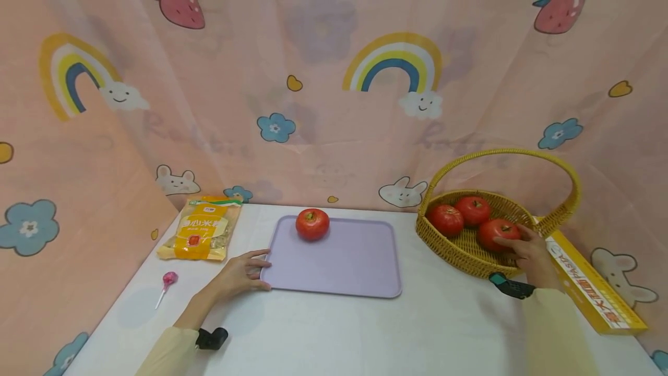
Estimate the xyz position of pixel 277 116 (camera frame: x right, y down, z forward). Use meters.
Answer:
(-0.102, -0.172, 0.547)

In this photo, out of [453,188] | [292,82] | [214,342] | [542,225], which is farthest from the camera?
[453,188]

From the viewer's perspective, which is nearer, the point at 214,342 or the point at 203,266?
the point at 214,342

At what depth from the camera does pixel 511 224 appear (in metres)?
0.56

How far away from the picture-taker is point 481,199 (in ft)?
2.07

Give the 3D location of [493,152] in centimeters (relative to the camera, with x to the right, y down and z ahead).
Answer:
(30.2, -7.1, 45.1)

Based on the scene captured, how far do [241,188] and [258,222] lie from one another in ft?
0.41

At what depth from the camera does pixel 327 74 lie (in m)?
0.48

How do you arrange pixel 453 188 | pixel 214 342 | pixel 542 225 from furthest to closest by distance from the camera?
1. pixel 453 188
2. pixel 542 225
3. pixel 214 342

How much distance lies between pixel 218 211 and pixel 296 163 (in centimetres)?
25.9

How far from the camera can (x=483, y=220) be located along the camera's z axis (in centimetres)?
61.8

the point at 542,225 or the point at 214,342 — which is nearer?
the point at 214,342

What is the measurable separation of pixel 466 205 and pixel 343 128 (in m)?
0.37

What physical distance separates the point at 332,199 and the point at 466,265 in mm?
365

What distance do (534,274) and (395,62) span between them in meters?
0.47

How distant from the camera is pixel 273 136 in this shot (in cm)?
58.1

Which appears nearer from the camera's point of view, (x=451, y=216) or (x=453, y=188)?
(x=451, y=216)

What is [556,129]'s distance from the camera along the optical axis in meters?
0.54

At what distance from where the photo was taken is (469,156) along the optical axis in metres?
0.47

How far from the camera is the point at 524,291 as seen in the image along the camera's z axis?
15.78 inches

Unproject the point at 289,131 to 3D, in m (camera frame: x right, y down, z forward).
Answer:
(-0.079, -0.141, 0.571)

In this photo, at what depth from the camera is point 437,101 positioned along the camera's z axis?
1.666 feet

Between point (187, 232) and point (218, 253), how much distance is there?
9.5 cm
